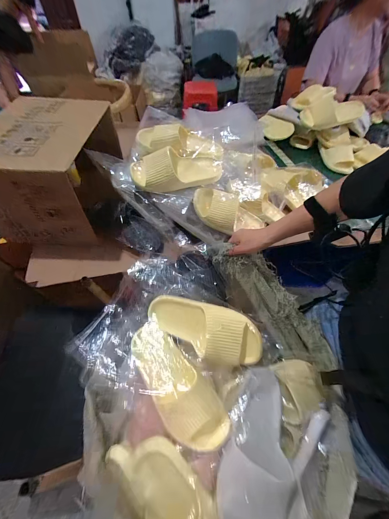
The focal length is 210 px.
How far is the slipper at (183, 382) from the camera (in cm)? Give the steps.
Edges: (148, 319), (214, 451)
Actual size parallel to the image plane ≈ 27.3 cm
Size in pixels = √((214 - 148)² + (451 - 319)²) = 148 px
Depth = focal length · actual size / size in pixels = 210 · 27.3 / 148 = 38.7 cm
